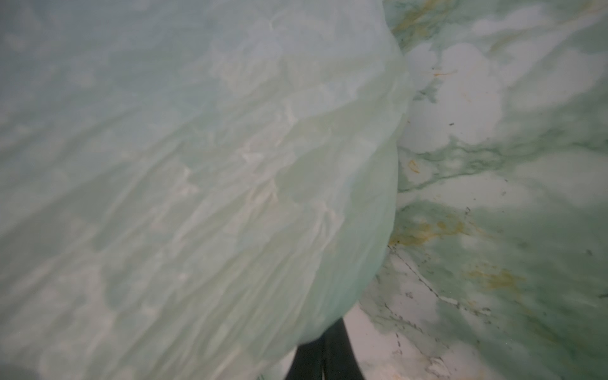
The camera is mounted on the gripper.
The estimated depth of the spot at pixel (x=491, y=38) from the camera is 0.15 m.
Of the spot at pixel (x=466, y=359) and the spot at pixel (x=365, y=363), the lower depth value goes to the spot at pixel (x=466, y=359).
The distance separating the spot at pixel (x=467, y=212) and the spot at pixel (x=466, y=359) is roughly 0.08 m.
